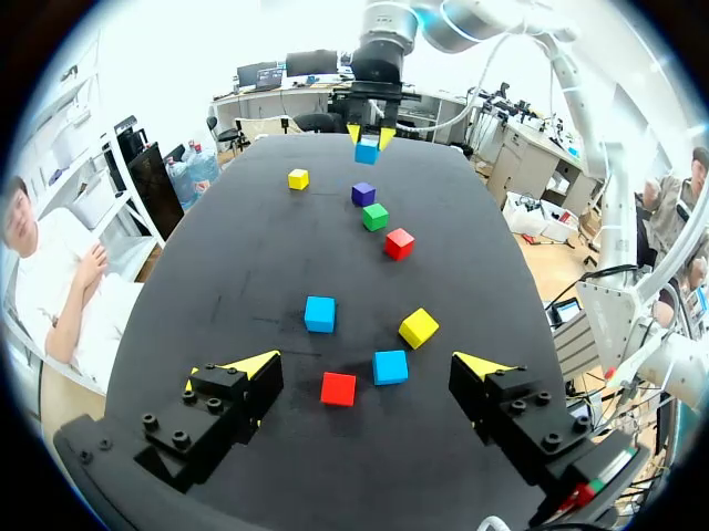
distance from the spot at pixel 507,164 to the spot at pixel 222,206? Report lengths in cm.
Straight-line distance, the spot at pixel 507,164 to the spot at pixel 222,206: 214.6 cm.
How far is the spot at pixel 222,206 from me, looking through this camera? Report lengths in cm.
The range from the camera to the spot at pixel 222,206 is 40.1 cm.
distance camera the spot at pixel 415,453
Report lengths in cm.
The spot at pixel 415,453 lies at roughly 18.3 cm from the camera.
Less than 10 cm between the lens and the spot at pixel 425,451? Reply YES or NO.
NO
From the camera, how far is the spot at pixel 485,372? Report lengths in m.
Along the camera's viewing axis, the spot at pixel 485,372 is 0.077 m out.
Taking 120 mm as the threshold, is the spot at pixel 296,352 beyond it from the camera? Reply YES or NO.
YES
